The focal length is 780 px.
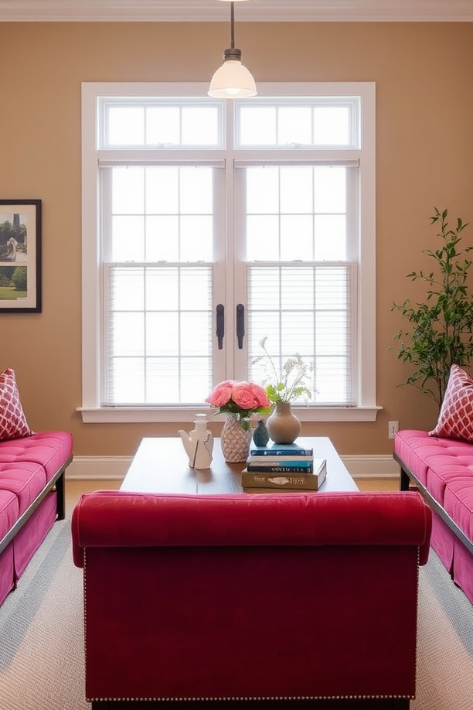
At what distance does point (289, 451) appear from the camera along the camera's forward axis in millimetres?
3200

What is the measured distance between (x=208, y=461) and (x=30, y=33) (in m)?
3.15

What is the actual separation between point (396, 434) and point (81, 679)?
8.32 ft

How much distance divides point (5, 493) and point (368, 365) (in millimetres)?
2597

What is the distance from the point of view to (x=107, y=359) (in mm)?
5207

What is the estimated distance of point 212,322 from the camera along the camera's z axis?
17.0 feet

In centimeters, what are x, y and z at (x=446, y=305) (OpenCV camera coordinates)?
(130, -31, 483)

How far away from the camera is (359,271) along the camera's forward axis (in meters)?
5.13

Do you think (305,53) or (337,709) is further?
(305,53)

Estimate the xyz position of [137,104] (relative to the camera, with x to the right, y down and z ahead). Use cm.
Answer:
(-67, -168, 507)

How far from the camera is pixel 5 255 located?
5.08 m

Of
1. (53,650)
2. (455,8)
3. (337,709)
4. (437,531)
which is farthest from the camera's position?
(455,8)

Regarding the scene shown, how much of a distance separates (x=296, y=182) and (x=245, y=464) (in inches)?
88.6

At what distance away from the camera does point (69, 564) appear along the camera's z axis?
397 cm

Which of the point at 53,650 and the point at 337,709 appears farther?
the point at 53,650

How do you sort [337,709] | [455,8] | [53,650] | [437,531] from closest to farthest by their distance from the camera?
[337,709] → [53,650] → [437,531] → [455,8]

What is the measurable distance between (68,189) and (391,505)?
142 inches

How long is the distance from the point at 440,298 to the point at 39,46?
121 inches

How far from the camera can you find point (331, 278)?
17.0 feet

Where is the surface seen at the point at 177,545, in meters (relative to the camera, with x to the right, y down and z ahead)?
(-0.16, 0.50, 2.12)

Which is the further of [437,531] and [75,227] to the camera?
[75,227]

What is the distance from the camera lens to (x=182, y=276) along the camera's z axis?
203 inches

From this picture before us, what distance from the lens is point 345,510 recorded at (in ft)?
6.90
